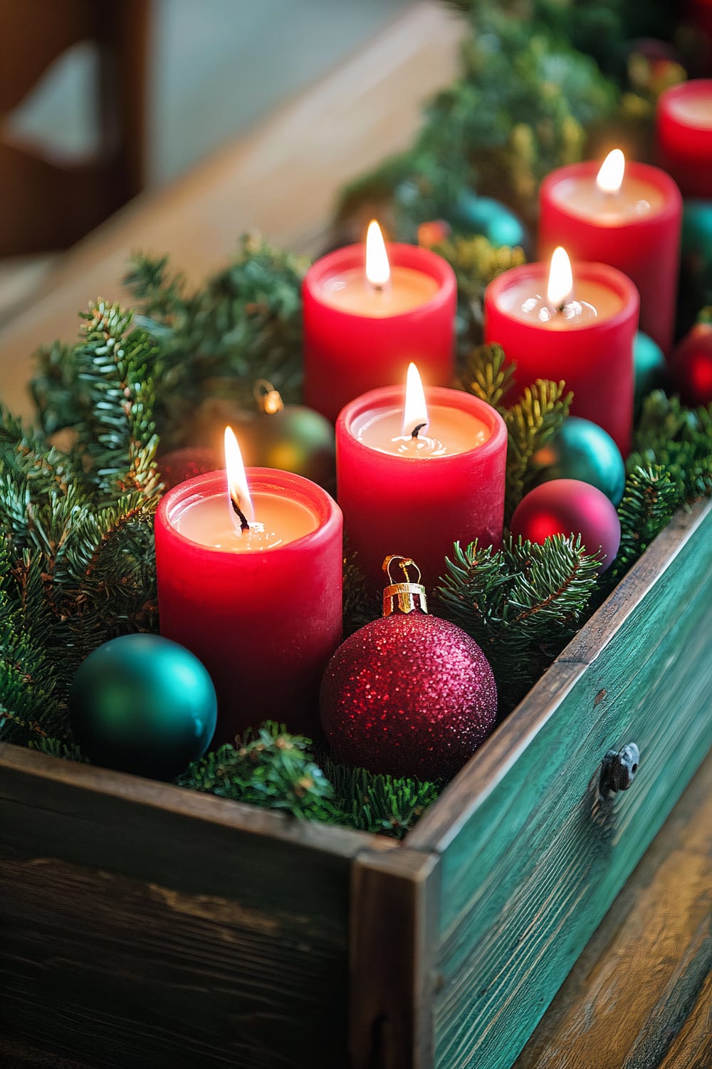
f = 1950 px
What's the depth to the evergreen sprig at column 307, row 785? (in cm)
68.7 centimetres
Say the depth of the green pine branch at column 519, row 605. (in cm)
78.5 centimetres
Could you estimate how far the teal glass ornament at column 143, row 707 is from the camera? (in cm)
71.7 centimetres
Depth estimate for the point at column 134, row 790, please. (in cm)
69.6 centimetres
